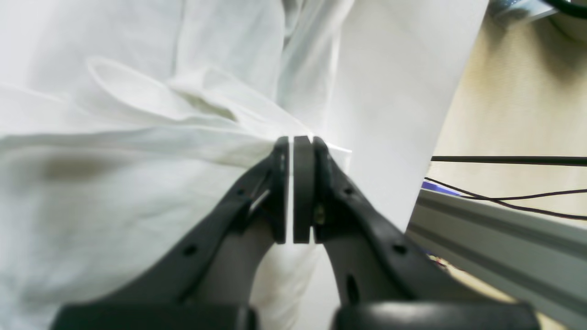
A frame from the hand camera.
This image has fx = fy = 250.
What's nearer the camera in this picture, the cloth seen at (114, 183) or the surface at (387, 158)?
the cloth seen at (114, 183)
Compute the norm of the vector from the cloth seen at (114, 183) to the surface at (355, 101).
15.8 centimetres
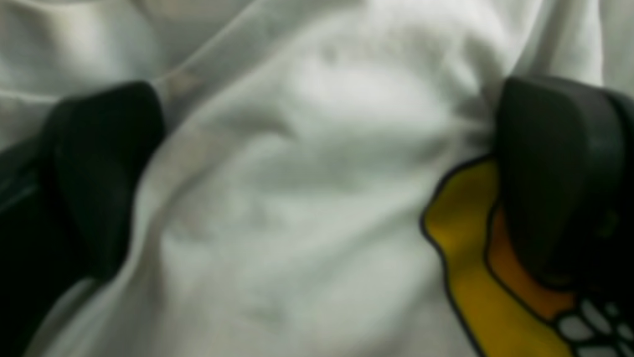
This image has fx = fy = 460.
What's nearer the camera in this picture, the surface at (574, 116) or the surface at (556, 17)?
the surface at (574, 116)
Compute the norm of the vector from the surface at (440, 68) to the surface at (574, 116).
3.3 centimetres
